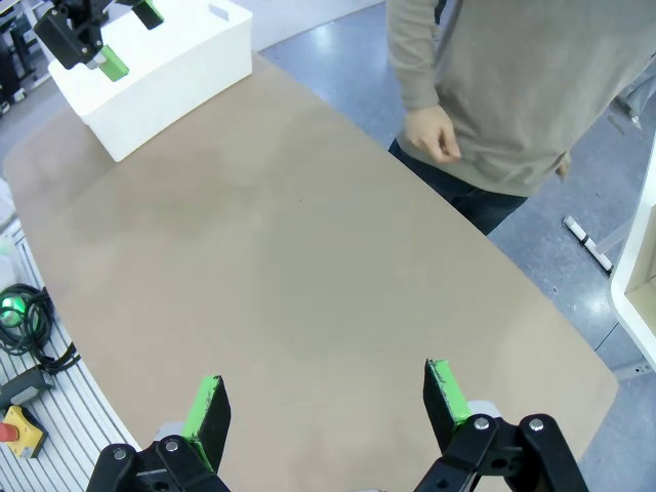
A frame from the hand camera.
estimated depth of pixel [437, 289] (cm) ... 53.0
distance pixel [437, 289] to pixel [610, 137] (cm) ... 246.5
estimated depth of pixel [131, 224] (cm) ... 55.0
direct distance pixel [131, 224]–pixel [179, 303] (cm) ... 16.6
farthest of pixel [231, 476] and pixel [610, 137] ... pixel [610, 137]
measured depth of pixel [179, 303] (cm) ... 50.4
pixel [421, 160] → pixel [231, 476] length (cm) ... 67.8
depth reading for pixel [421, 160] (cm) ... 75.6
